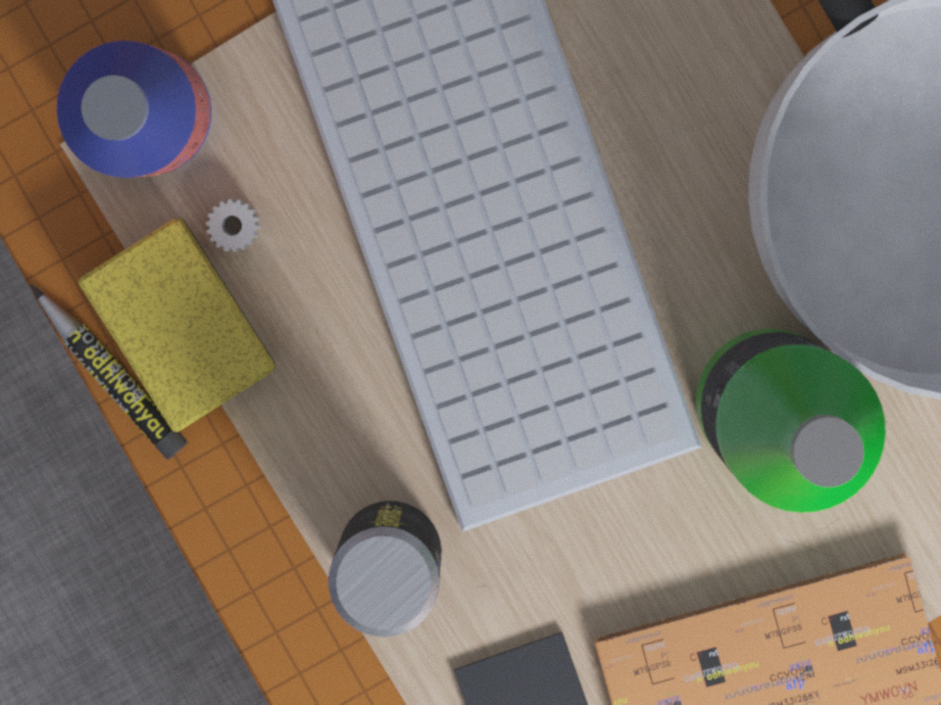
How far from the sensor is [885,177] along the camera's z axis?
177.6 cm

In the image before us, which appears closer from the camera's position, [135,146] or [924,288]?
[135,146]

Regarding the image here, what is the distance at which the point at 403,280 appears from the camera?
176.7cm

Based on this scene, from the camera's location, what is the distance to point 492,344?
177.2 centimetres

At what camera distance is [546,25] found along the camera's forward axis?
5.782 ft

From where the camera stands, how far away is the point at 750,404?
158.1 centimetres

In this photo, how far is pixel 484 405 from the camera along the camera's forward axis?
1771 millimetres

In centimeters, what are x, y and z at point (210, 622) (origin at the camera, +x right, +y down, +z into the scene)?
(-19.5, 20.2, 259.9)

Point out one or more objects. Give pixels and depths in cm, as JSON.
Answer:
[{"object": "gear", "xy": [223, 234], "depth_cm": 176.5}]

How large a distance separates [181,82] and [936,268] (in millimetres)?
405

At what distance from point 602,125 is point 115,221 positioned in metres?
0.255

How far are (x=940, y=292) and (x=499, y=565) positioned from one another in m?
0.266

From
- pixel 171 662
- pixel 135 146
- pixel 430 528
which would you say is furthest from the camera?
pixel 171 662

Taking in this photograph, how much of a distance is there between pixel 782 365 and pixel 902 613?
24.0 cm

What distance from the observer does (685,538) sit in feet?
5.877

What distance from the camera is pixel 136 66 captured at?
1643 millimetres

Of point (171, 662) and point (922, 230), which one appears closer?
point (922, 230)

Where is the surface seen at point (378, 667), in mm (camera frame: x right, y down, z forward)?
(-47, 163, 1798)
